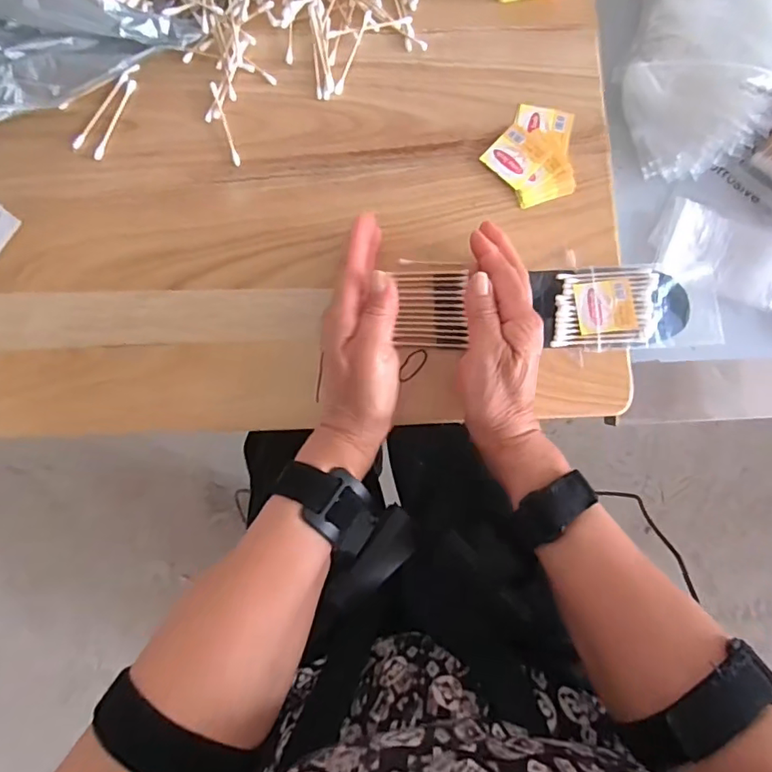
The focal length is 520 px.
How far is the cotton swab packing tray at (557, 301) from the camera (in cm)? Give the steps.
Edge pixels: (398, 306), (691, 308)
Real size ≈ 22.3 cm
Size in pixels = sqrt((691 - 398)^2 + (308 - 306)^2) = 293 px
Depth = focal length * real size / size in pixels = 520 * 22.3 / 293 = 39.6 cm
